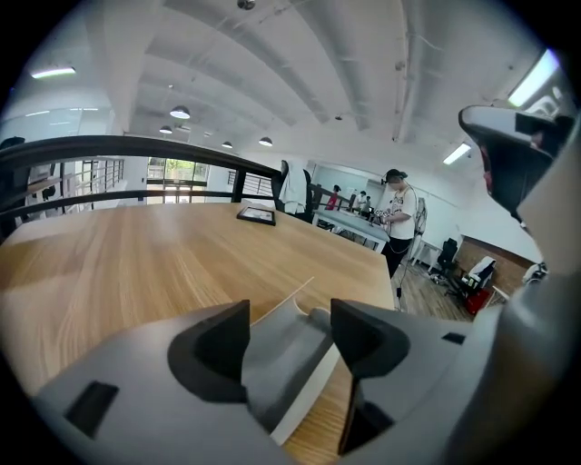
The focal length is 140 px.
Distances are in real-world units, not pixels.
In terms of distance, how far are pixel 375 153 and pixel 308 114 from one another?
2739 millimetres

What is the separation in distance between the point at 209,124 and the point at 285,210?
6888mm

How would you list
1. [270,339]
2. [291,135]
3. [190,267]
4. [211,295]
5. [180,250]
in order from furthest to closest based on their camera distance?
[291,135], [180,250], [190,267], [211,295], [270,339]

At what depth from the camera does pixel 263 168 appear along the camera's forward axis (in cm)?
91.7

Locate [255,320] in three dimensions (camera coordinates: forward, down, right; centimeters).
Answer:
(14.9, 10.7, -4.2)

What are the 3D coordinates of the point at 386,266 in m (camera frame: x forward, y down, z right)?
(0.432, 0.123, 0.352)

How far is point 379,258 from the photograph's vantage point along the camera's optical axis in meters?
0.491

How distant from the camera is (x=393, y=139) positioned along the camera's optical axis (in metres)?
3.068

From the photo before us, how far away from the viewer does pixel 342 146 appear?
13.604 ft

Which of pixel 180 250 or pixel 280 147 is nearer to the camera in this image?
pixel 180 250

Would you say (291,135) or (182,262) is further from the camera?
(291,135)

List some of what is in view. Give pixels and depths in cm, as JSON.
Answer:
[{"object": "person", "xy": [398, 222], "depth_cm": 138.8}]

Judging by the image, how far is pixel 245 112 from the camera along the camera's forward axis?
4168mm

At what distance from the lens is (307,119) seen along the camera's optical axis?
433.1cm

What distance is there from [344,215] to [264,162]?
5645 millimetres

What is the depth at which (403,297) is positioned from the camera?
5.300ft

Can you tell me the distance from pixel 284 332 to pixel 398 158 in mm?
5228

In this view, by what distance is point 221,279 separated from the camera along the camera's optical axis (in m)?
0.196
